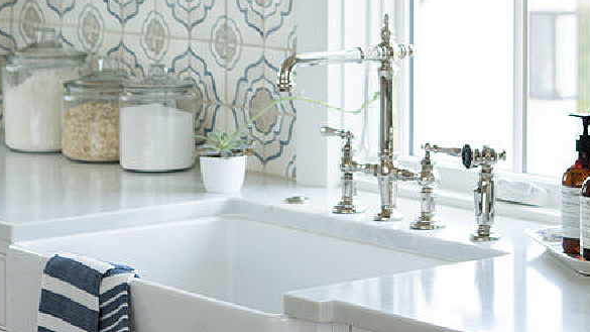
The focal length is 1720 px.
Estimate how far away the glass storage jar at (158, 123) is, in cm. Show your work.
Edges: (159, 72), (158, 173)
Real size ≈ 20.7 cm
Size in the image = √((159 − 158)² + (173 − 72)²) = 101 px
Depth = focal length × real size / size in the image = 1720 × 20.7 / 101 = 352.5 cm
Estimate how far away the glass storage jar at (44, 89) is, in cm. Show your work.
Edges: (49, 31), (16, 151)
Real size ≈ 27.5 cm
Size in the image = √((49 − 16)² + (151 − 31)²) = 124 px
Depth = focal length × real size / size in the image = 1720 × 27.5 / 124 = 381.5 cm
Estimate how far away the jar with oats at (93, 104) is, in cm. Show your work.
Edges: (99, 58), (92, 162)
Real size ≈ 22.0 cm
Size in the image = √((99 − 92)² + (162 − 58)²) = 104 px
Depth = focal length × real size / size in the image = 1720 × 22.0 / 104 = 363.8 cm
